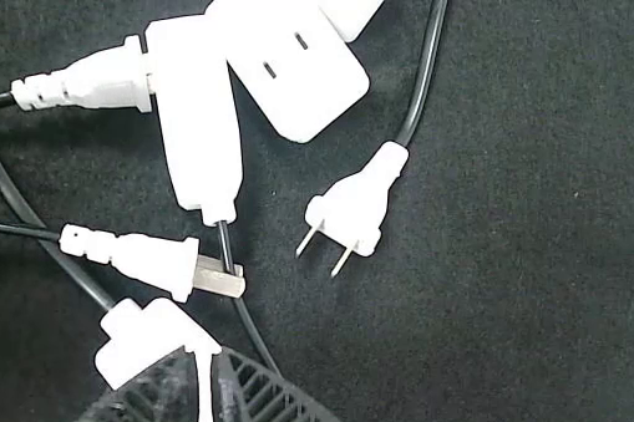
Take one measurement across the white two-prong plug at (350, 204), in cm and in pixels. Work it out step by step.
True size ≈ 2.1 cm
Edge pixels: (321, 194), (385, 216)
Size in the image = √((385 - 321)² + (216 - 194)²) = 68 px
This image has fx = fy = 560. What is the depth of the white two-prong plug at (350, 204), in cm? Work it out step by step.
Distance = focal length × true size / size in the image = 560 × 2.1 / 68 = 17.3 cm
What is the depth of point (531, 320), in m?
0.191
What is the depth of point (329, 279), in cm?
18.4
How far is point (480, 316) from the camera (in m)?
0.189
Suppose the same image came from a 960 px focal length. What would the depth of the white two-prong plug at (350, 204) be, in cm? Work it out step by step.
Distance = focal length × true size / size in the image = 960 × 2.1 / 68 = 29.6 cm
